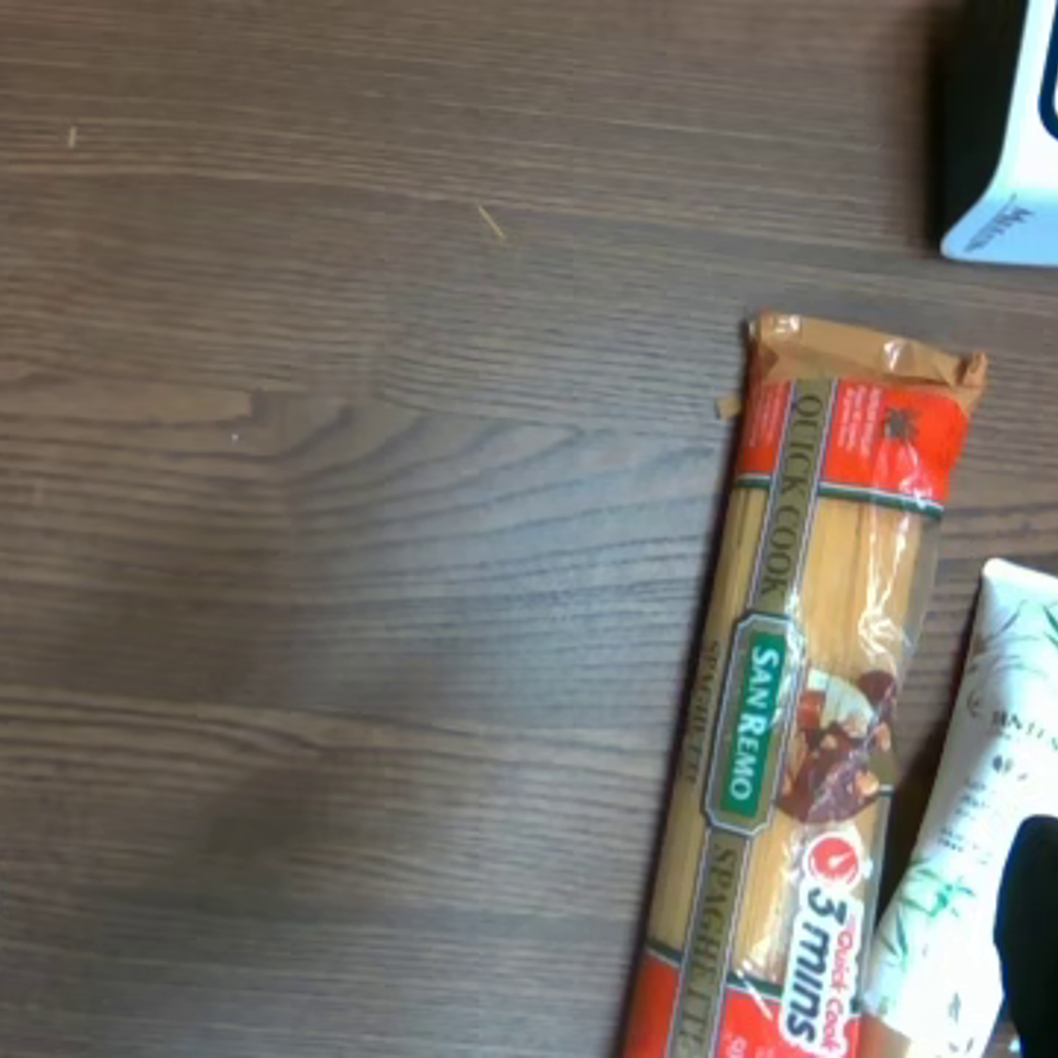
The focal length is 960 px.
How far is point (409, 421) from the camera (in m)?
0.39
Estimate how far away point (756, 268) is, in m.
0.40
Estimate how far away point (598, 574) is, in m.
0.39
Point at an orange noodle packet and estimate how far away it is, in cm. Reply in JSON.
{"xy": [862, 398], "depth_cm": 35.8}
